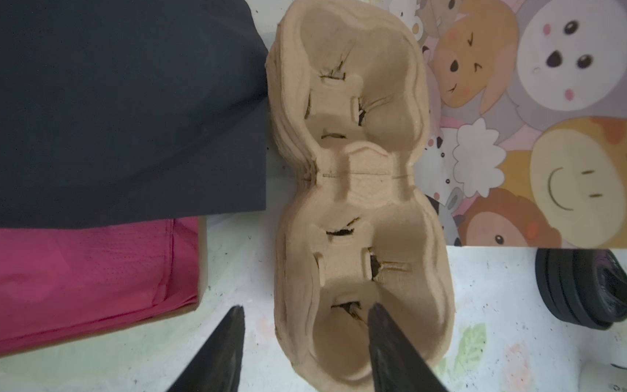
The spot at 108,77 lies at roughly 13 cm from the camera.
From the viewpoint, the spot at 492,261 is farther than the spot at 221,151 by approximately 14 cm.
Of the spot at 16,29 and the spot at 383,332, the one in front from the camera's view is the spot at 383,332.
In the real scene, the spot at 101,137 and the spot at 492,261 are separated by 34 cm, point to point.
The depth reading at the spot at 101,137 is 12 cm.
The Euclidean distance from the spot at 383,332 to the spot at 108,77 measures 17 cm.
